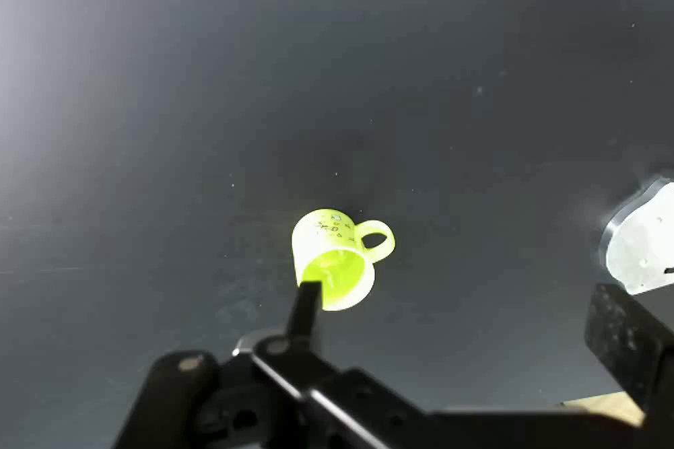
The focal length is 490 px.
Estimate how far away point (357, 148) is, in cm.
58.0
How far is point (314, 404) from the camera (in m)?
0.092
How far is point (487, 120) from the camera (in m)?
0.597
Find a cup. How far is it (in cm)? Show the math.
Location: (332, 270)
Edge pixels: (292, 231), (374, 277)
Apparent size = √((374 − 292)² + (277 − 231)²) = 94 px
Actual size ≈ 11.6 cm
Distance = focal length × actual size / apparent size = 490 × 11.6 / 94 = 60.5 cm
